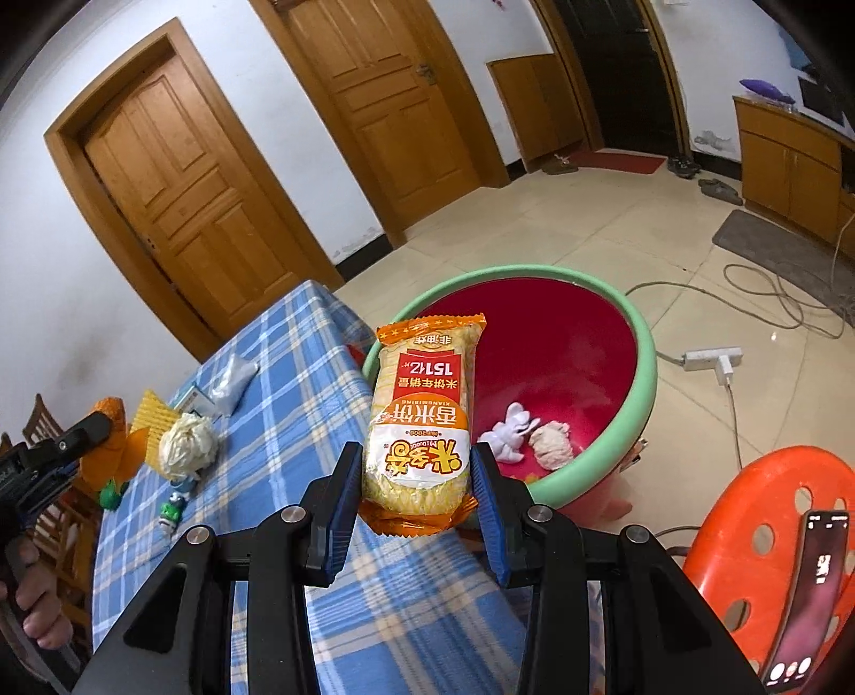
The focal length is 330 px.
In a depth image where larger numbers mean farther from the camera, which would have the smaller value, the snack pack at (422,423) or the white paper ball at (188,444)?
the snack pack
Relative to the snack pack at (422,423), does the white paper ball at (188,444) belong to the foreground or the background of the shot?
the background
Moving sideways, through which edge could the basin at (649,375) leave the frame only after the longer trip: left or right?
left
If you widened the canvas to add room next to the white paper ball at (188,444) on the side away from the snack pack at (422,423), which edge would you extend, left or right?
left
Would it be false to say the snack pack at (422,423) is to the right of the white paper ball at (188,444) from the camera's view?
no
